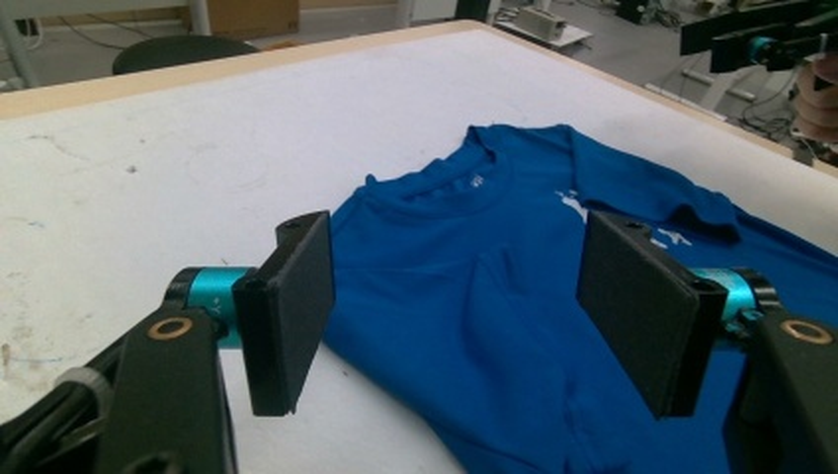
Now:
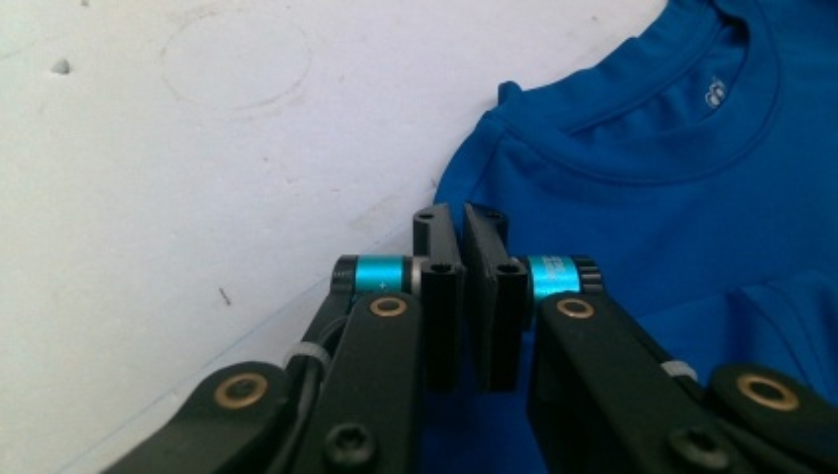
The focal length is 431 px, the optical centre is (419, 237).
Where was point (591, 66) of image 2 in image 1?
[417, 171]
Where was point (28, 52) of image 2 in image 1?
[113, 163]
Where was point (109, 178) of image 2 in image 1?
[161, 215]
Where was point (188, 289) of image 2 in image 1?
[205, 258]
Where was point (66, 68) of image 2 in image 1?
[133, 169]
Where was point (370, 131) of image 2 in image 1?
[299, 197]
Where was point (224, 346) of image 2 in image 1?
hidden
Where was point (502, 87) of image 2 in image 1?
[367, 177]
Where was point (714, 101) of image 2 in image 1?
[475, 184]
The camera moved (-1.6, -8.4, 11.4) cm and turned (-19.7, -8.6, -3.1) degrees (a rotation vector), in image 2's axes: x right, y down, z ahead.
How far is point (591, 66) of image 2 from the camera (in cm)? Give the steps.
In image 1: (417, 171)
Lens distortion: small
Corrected for the turn = (417, 171) rotated by (19.7, 8.6, 3.1) degrees = (495, 4)
Parallax in x = 495 - 591 = -96 px
Pixels from centre = 495 - 419 = 76 px
Depth = (focal length · move right - pixels from centre · move ahead) / parallax = (431 · (-1.6) - 76 · 11.4) / (-96) = (-689.6 - 866.4) / (-96) = -1556 / (-96) = 16.2 cm
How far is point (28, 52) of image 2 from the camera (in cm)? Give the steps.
In image 1: (113, 163)
Lens distortion: small
Corrected for the turn = (113, 163) rotated by (19.7, 8.6, 3.1) degrees = (179, -7)
Parallax in x = 179 - 28 = 151 px
Pixels from centre = 179 - 419 = -240 px
Depth = (focal length · move right - pixels from centre · move ahead) / parallax = (431 · (-1.6) - (-240) · 11.4) / 151 = (-689.6 - (-2736)) / 151 = 2046.4 / 151 = 13.6 cm
